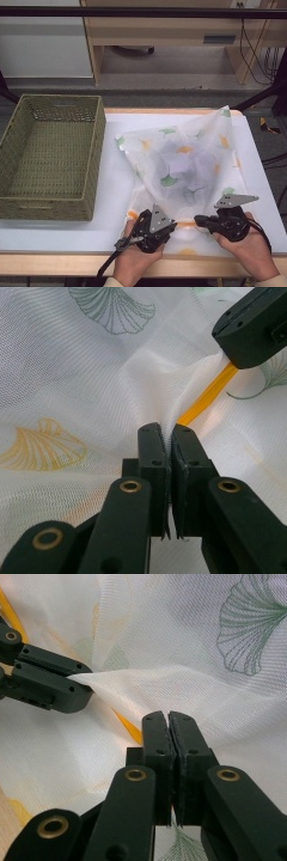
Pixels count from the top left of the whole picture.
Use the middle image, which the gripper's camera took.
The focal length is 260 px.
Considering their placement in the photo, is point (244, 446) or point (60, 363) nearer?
point (244, 446)

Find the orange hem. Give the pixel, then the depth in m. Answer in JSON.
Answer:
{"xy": [208, 397], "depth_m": 0.114}

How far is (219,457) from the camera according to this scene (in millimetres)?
120

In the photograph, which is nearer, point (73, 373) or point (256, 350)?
point (256, 350)

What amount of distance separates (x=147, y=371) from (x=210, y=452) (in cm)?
5.2

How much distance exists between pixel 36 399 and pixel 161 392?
0.223ft

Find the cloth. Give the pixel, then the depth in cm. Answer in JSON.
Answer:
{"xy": [31, 377], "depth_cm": 14.3}

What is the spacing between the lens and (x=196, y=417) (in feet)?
0.369

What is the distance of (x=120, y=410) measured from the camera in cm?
12.6

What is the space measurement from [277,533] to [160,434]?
0.053 metres

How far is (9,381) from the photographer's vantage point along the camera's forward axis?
0.450 ft

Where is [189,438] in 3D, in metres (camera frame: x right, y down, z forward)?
(0.016, 0.003, 0.090)

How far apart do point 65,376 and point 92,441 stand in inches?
1.95

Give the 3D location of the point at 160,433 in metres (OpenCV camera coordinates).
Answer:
(0.006, 0.001, 0.097)

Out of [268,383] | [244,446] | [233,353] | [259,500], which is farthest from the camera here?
[268,383]

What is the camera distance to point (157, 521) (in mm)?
77

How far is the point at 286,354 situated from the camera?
165 millimetres

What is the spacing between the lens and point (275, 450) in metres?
0.123

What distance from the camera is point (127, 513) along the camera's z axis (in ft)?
0.200
